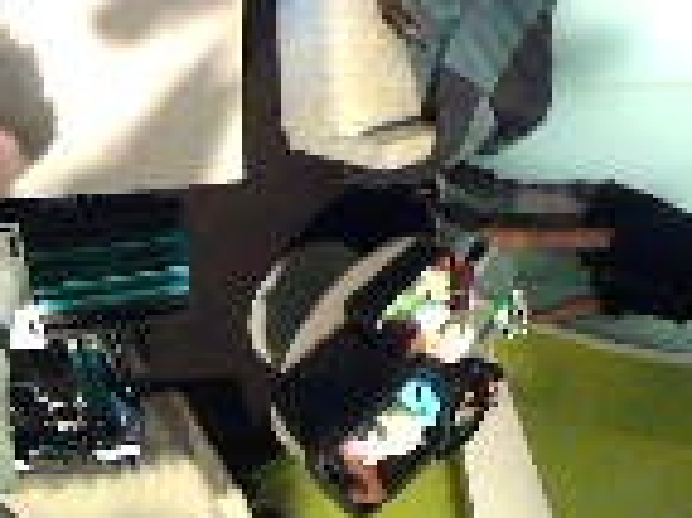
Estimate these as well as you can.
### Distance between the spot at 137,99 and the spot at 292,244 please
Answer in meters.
That's roughly 1.204 m.

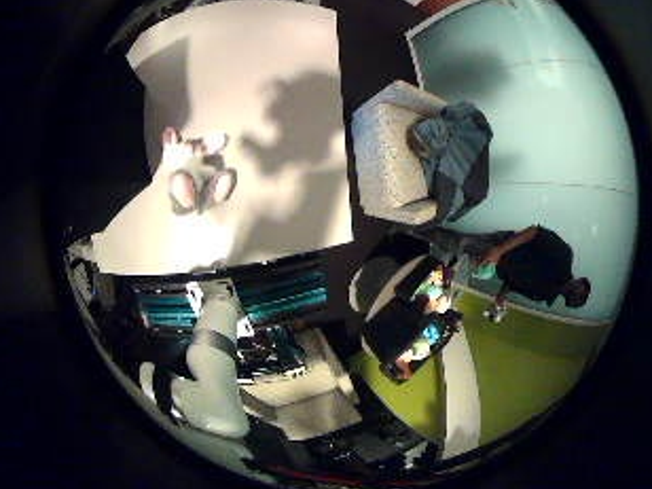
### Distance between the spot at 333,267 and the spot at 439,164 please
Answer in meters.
That's roughly 1.103 m.

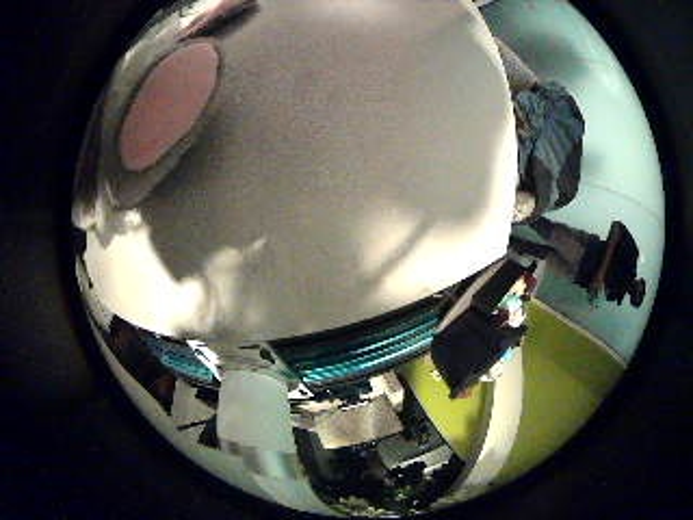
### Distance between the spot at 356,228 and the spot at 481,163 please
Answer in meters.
That's roughly 0.126 m.

